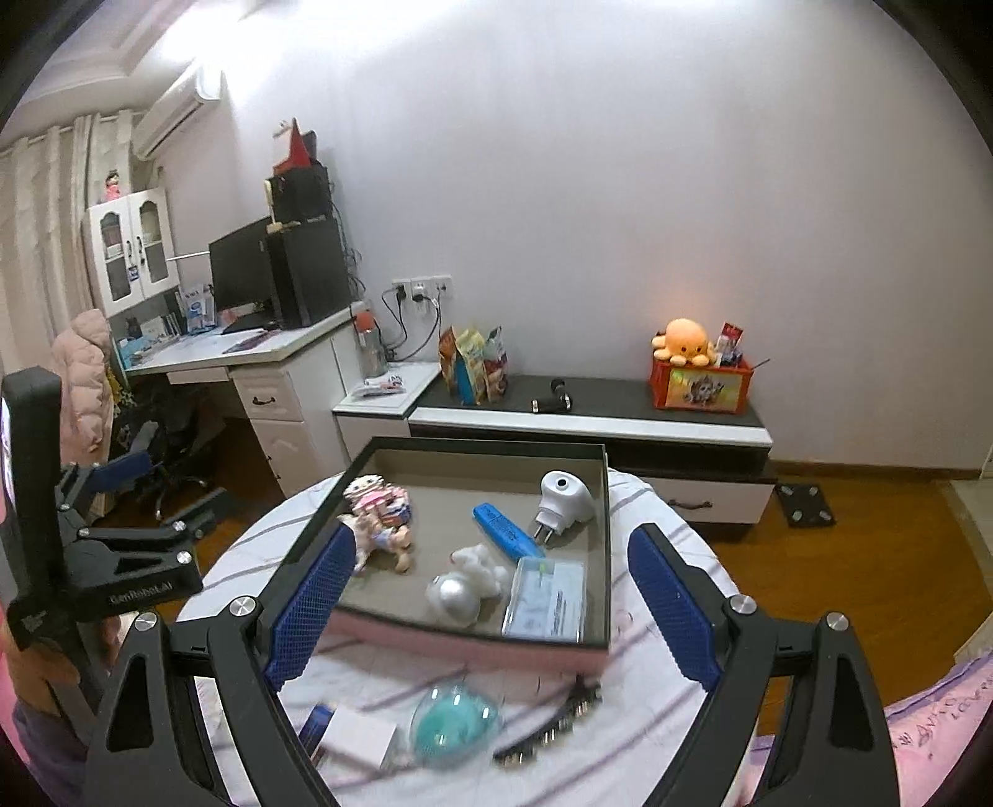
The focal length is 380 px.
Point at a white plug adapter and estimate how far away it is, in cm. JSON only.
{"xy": [566, 503], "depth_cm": 35.1}
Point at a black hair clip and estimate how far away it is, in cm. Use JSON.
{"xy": [581, 699], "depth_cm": 21.8}
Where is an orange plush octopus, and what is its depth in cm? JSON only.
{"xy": [684, 342], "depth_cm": 103.9}
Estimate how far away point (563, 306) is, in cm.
129.1
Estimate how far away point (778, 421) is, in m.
1.250
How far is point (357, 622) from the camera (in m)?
0.261
